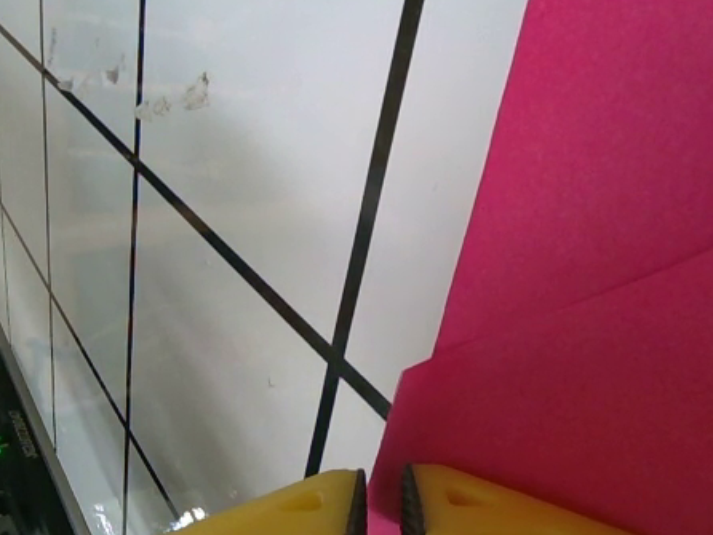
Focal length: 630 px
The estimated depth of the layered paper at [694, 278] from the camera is 5.9 centimetres.
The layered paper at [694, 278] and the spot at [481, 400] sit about 3.2 centimetres from each other.
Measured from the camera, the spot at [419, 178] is 9.2 centimetres away.
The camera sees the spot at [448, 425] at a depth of 8.7 centimetres.
